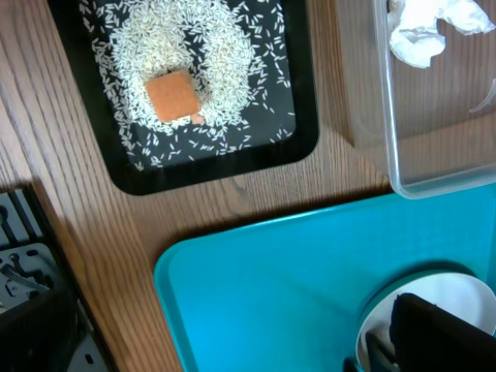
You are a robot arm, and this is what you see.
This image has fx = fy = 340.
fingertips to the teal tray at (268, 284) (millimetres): 311
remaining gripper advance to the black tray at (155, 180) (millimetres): 224
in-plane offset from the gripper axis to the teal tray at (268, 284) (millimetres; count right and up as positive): 40, -203
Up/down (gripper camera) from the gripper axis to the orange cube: up
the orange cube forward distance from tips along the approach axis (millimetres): 216
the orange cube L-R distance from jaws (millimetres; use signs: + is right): -51
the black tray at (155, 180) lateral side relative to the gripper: left
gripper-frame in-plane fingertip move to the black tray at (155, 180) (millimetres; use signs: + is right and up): -75, -65
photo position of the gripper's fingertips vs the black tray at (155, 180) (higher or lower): lower
